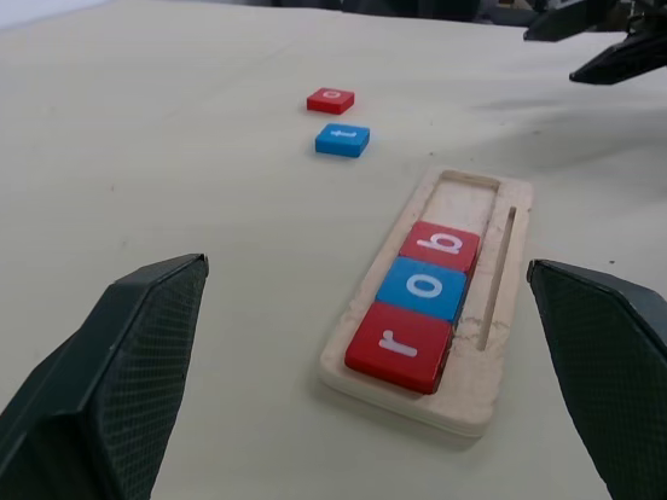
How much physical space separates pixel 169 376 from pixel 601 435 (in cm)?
7.1

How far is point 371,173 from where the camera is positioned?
0.963 feet

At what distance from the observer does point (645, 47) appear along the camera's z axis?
0.995 feet

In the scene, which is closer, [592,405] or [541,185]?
[592,405]

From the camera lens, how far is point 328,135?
313 mm

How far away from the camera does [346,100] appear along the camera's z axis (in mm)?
368

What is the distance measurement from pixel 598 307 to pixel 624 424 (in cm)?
1.8

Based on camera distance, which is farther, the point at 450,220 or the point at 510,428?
the point at 450,220

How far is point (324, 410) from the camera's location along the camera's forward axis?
161 millimetres

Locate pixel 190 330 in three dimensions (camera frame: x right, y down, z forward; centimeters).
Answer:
(-2.7, 1.5, 9.0)

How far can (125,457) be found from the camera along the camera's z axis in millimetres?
64

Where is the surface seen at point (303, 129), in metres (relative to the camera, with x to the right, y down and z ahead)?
(-0.022, -0.089, 0.351)

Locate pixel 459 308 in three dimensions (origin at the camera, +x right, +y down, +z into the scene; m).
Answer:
(0.048, 0.022, 0.182)

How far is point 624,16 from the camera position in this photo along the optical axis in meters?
0.341

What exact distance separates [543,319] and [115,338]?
0.080 metres

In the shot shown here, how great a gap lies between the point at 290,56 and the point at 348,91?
132mm

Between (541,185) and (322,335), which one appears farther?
(541,185)

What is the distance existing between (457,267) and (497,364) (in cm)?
4.5

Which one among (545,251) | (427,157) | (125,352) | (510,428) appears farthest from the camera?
(427,157)

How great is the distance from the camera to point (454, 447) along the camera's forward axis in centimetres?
14.8

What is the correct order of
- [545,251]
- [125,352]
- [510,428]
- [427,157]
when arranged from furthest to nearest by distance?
[427,157] > [545,251] > [510,428] > [125,352]

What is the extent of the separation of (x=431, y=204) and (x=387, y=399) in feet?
0.437

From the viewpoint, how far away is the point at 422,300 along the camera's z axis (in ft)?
0.593
